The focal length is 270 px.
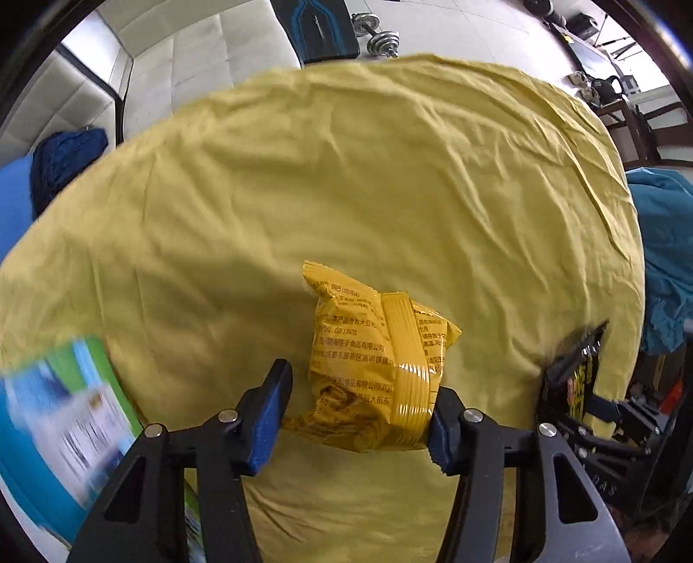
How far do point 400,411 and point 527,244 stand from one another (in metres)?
0.118

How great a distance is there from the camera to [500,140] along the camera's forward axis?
12.1 centimetres

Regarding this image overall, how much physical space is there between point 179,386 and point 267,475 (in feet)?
0.240

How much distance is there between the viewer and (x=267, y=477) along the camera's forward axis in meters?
0.126

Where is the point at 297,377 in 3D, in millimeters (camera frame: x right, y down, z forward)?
(-25, 42, 125)

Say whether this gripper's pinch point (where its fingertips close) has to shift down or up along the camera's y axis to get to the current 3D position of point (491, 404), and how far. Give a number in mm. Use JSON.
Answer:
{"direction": "down", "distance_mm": 33}

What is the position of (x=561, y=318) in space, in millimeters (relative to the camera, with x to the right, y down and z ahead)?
(139, 17, 132)

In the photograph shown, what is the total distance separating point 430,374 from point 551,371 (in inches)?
4.97

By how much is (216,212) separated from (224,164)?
0.081 feet

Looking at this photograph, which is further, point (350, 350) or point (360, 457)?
point (360, 457)

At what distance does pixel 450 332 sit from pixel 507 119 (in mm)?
142

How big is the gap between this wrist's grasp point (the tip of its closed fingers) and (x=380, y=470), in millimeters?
74

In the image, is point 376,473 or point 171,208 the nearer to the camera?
point 171,208

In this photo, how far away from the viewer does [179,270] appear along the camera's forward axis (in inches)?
4.34

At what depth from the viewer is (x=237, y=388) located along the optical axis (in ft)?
0.386

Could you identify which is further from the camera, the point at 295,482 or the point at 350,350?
the point at 295,482

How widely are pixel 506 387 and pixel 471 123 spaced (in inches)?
6.26

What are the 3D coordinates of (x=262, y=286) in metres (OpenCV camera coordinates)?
(-0.039, -0.003, 0.117)

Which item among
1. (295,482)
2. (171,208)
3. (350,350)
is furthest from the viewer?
(295,482)

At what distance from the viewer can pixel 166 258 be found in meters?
0.109

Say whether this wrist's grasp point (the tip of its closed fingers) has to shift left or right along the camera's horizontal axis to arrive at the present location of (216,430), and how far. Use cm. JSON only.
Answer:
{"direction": "left", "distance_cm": 4.0}

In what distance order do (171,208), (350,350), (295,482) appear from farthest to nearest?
(295,482)
(171,208)
(350,350)

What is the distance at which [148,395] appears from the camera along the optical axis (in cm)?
11.3

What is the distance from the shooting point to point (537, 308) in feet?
0.426

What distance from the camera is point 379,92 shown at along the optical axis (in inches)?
4.46

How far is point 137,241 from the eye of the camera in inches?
4.16

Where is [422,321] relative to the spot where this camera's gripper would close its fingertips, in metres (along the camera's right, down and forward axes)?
(0.027, -0.024, -0.036)
